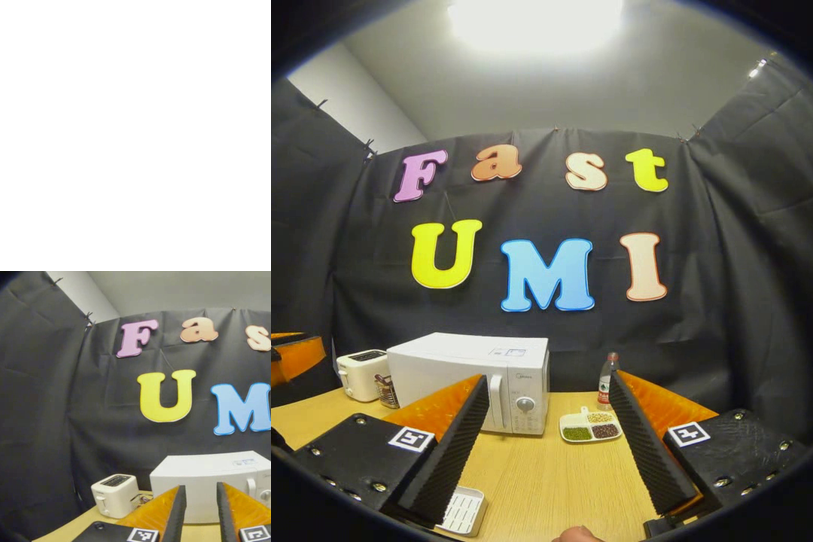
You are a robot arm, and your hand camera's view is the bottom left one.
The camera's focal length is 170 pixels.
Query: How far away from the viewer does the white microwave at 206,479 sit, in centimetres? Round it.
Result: 43 cm
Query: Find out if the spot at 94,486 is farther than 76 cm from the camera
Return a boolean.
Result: false
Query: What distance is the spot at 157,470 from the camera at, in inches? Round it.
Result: 22 in
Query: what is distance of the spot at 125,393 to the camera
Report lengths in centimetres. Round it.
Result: 101 cm
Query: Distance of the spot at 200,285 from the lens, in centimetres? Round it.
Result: 165 cm
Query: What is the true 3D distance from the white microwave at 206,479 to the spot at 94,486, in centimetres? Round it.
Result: 44 cm
